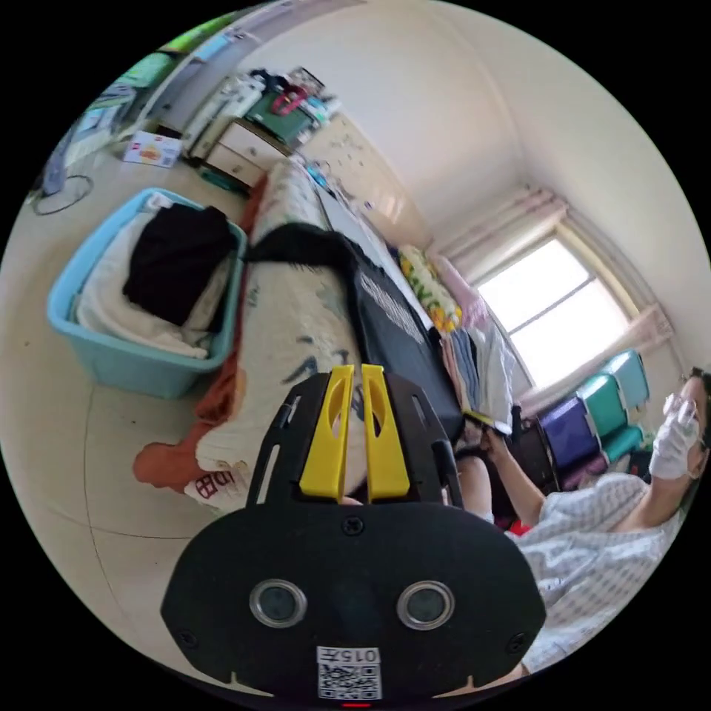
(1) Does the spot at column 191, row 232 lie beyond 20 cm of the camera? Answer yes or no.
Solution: yes
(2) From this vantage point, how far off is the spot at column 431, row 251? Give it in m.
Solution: 2.401 m
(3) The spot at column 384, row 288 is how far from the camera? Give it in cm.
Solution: 58.8 cm
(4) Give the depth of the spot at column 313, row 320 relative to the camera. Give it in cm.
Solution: 25.3 cm
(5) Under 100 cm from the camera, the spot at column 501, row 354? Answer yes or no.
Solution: yes
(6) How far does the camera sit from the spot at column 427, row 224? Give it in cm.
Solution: 227.8 cm
